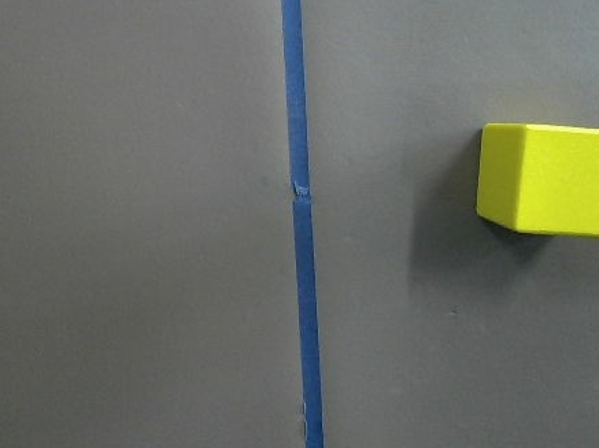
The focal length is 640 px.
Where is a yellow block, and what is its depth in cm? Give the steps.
Location: (551, 178)
Edges: (550, 233), (558, 126)
Apparent span = √((558 − 550)² + (233 − 126)²) = 107 px
Real span ≈ 4.8 cm
Distance = focal length × real span ÷ apparent span = 640 × 4.8 ÷ 107 = 28.7 cm
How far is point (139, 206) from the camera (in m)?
0.345
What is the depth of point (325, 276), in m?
0.343
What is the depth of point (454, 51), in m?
0.332
